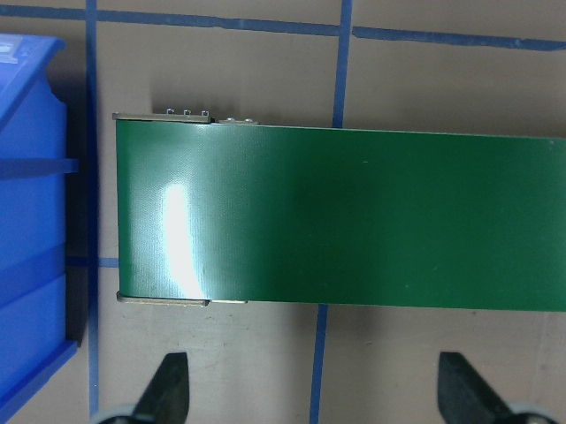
Input: How far into the scene is the point at (446, 402), counting from the camera, in inches? Number only.
Output: 5.5
Input: Is the gap between the camera and the point at (200, 255) smaller than 23 inches? Reply YES or NO.
Output: YES.
Input: What's the depth to the point at (222, 107), in inches? Number only.
Output: 15.7
Input: In this picture, how far from the camera is the point at (369, 107), in inches? Number only.
Output: 15.8
Input: What's the camera depth reading for the point at (549, 292), in inches? Number only.
Output: 14.1
Input: How far back from the lens is the point at (416, 241), in inches? Number only.
Output: 13.8
